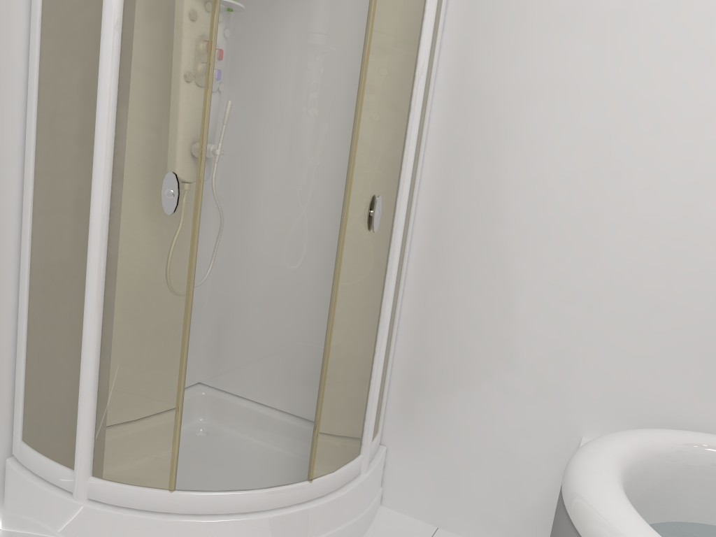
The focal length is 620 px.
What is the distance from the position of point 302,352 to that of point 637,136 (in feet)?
4.58

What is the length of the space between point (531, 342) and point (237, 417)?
48.1 inches

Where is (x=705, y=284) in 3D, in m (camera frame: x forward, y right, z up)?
(1.81, 1.01, -0.05)

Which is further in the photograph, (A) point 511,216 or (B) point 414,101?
(A) point 511,216

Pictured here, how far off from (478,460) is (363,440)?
43cm

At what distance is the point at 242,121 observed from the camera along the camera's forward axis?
244 centimetres

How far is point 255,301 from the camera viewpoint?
249 cm

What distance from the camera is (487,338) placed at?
2.11 m

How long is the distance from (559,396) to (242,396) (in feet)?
4.16

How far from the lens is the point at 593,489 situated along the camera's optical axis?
132 cm

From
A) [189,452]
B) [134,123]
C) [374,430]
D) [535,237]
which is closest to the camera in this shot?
[134,123]

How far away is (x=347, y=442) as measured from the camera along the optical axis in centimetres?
197

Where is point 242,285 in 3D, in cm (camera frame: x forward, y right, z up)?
(251, -47, -7)

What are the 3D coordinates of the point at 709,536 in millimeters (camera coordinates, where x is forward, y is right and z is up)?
(1615, 915, -698)

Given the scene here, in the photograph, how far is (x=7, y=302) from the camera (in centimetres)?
180

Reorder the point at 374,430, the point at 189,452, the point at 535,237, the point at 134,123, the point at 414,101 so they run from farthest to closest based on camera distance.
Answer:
the point at 189,452 > the point at 374,430 > the point at 535,237 > the point at 414,101 > the point at 134,123

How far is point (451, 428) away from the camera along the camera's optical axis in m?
2.19

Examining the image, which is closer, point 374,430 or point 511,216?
point 511,216

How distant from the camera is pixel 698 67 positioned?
1.76 metres

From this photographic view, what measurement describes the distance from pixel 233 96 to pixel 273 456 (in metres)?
1.41

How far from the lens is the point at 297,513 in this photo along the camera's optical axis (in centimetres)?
182

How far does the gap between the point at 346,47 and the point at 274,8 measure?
347mm
